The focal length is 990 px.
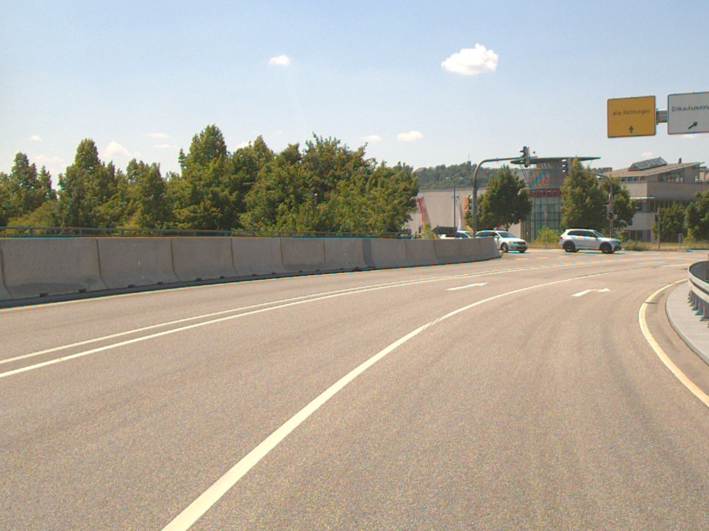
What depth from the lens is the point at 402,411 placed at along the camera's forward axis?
8959mm

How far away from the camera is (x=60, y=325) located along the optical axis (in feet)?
53.2

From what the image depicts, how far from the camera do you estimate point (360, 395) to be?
9.86 metres

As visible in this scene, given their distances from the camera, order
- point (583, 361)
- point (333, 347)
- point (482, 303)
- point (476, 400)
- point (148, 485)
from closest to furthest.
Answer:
point (148, 485)
point (476, 400)
point (583, 361)
point (333, 347)
point (482, 303)

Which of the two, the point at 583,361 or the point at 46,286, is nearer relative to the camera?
the point at 583,361

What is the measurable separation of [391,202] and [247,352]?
39.2 m

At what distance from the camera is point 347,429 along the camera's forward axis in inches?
322

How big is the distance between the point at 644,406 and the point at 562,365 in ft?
9.81

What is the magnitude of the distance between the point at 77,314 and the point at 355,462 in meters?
12.3

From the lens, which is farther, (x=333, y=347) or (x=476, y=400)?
(x=333, y=347)

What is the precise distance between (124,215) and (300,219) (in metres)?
31.9

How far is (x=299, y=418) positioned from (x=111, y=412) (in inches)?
65.4

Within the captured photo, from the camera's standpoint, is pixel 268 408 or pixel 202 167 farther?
pixel 202 167

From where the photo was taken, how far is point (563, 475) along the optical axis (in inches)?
261

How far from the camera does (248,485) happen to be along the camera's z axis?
635 cm

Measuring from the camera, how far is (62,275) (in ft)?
70.2

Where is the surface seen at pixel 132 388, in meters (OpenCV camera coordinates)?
(-2.19, 1.16, 10.15)

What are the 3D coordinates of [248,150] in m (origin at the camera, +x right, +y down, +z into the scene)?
(-7.28, -7.63, 69.92)

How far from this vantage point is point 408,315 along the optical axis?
63.0ft

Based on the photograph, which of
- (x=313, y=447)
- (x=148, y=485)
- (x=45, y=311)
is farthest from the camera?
(x=45, y=311)

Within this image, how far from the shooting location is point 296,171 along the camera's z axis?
59.1 metres

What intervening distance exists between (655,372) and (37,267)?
13.3 meters

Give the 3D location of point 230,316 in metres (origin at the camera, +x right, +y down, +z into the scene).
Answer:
(-2.23, 0.89, 18.37)
